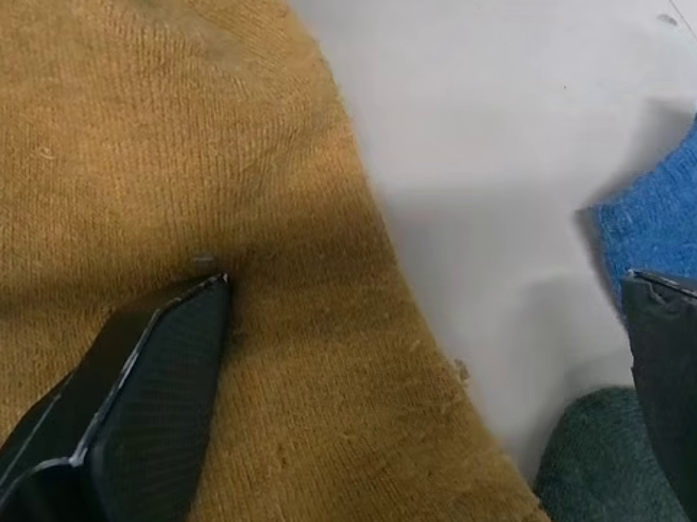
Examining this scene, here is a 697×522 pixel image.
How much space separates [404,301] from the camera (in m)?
0.108

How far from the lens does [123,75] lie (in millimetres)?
98

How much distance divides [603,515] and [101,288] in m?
0.100

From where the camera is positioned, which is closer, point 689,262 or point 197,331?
point 197,331

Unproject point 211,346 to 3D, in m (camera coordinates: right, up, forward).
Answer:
(-0.021, -0.013, 0.089)

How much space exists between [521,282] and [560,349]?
1.8cm

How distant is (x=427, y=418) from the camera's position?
9.5 cm

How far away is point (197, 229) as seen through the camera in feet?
0.320

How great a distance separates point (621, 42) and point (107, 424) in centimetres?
22.5

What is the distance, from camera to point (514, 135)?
0.162 meters

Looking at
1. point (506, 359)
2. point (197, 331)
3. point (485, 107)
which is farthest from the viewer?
point (485, 107)

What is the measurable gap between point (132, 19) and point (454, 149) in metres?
0.084

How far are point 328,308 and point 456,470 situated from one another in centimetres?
3.4

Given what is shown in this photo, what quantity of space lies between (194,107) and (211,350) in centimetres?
4.2

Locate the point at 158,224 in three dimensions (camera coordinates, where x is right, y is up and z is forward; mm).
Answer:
(-31, 6, 96)

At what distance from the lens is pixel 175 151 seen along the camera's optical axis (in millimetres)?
97

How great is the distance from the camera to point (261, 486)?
0.087 metres

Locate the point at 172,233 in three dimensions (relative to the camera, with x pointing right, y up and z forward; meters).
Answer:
(-0.029, 0.005, 0.096)

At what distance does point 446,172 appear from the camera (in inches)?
5.69

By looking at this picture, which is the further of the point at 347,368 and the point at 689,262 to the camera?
the point at 689,262

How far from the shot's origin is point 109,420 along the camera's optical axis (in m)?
0.063

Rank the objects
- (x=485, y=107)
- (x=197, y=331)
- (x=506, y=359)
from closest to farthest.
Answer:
(x=197, y=331) → (x=506, y=359) → (x=485, y=107)
